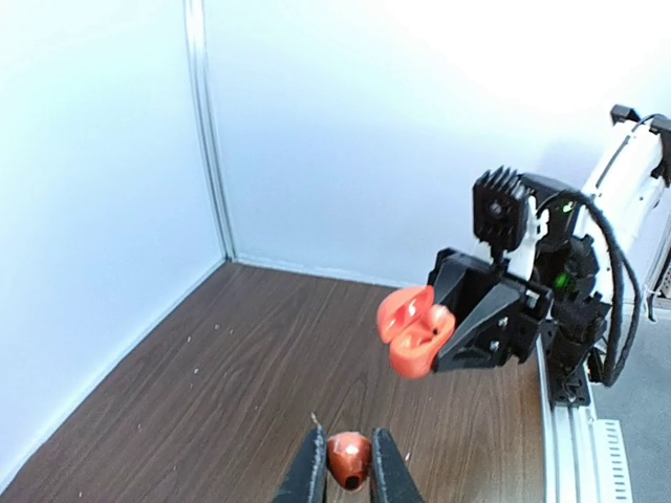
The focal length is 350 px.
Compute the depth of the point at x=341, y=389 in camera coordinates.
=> Roughly 19.6in.
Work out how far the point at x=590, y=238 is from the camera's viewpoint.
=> Roughly 12.4in.
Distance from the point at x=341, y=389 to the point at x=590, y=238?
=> Roughly 15.3in.
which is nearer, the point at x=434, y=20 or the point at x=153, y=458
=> The point at x=153, y=458.
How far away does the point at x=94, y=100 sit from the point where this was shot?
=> Roughly 17.9in.
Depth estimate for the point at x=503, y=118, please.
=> Roughly 21.3in.
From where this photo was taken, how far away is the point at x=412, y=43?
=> Roughly 20.9in.
